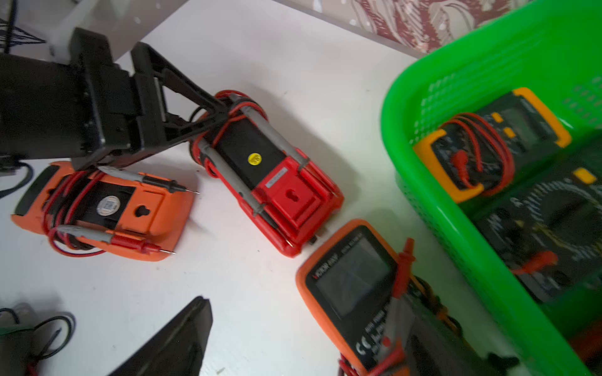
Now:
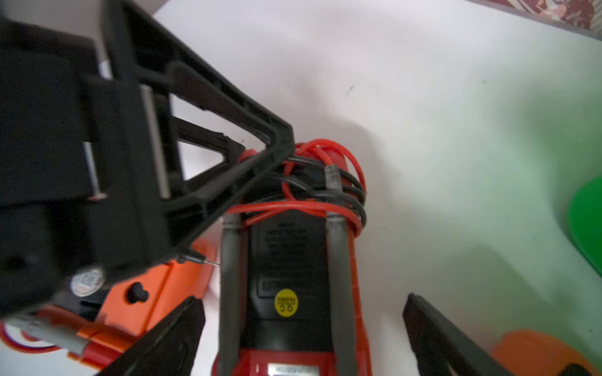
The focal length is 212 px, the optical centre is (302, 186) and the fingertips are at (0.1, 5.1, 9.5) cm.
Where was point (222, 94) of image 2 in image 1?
[186, 85]
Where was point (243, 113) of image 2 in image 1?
[197, 95]
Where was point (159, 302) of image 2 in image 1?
[157, 216]
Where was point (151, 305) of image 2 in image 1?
[151, 217]
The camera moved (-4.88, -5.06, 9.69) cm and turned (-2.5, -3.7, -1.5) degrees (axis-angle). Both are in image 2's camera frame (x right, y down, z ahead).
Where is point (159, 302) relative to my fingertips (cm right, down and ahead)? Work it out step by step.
Match in image 1: (157, 216)
Lens distortion: small
Without the rotation = (157, 216) rotated by (2.5, 3.7, 1.5) degrees = (176, 202)
Shift in y = 202 - 302 = -100 px
Pixels from centre = 202 - 186 = 16 px
Depth = (focal length × move down - pixels from centre × move ahead) / shift = (212 × (-5.06) - 16 × 9.69) / (-100) = (-1072.72 - 155.04) / (-100) = -1227.76 / (-100) = 12.3 cm
Right of the camera ≈ -8.4 cm
Down from the camera ≈ 6.4 cm
From the fingertips = (right, down, depth) - fingertips = (-8.4, 6.4, 12.3) - (0.1, 5.1, 9.5) = (-8.5, 1.3, 2.8) cm
Between the fingers? no
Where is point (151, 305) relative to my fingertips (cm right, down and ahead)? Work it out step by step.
Match in image 1: (151, 217)
Lens distortion: small
Without the rotation = (151, 217) rotated by (2.5, 3.7, 1.5) degrees = (171, 203)
Shift in y = 203 - 305 = -102 px
Pixels from centre = 203 - 186 = 17 px
Depth = (focal length × move down - pixels from centre × move ahead) / shift = (212 × (-5.06) - 17 × 9.69) / (-102) = (-1072.72 - 164.73) / (-102) = -1237.45 / (-102) = 12.1 cm
Right of the camera ≈ -8.7 cm
Down from the camera ≈ 6.3 cm
From the fingertips = (right, down, depth) - fingertips = (-8.7, 6.3, 12.1) - (0.1, 5.1, 9.5) = (-8.8, 1.2, 2.6) cm
Between the fingers? no
